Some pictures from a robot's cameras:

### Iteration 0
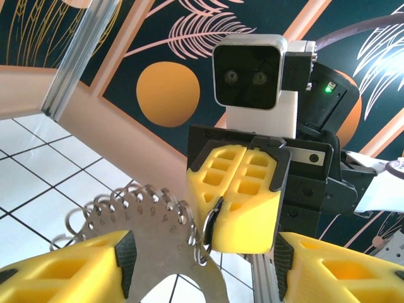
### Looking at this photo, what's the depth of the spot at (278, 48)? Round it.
14 cm

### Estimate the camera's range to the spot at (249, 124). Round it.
19 cm

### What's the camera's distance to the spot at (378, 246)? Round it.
73 cm

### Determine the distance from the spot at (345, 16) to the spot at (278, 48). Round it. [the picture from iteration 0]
59 cm


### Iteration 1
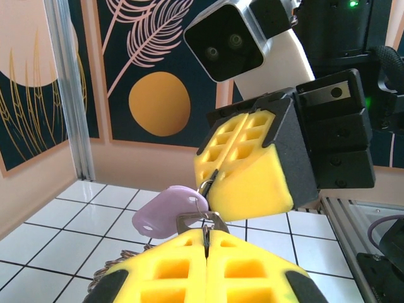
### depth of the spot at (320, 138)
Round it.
15 cm

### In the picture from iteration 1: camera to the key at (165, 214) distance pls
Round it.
11 cm

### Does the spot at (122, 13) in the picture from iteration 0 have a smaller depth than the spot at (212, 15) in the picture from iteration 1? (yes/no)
no


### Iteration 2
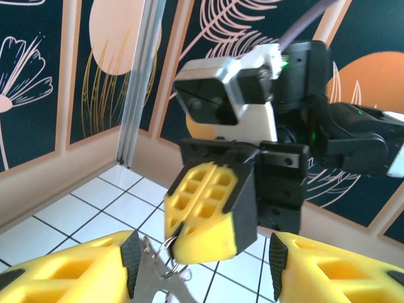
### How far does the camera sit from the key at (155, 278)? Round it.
14 cm

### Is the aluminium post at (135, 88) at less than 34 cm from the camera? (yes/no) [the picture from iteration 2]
no

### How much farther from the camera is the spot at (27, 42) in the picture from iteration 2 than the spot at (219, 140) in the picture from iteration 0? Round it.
24 cm

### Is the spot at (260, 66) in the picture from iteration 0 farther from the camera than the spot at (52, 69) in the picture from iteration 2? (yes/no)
no

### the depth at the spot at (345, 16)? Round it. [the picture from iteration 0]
58 cm

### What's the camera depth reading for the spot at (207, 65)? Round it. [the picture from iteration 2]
16 cm

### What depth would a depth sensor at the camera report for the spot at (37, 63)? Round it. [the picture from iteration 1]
60 cm

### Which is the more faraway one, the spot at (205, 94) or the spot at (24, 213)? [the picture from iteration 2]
the spot at (24, 213)

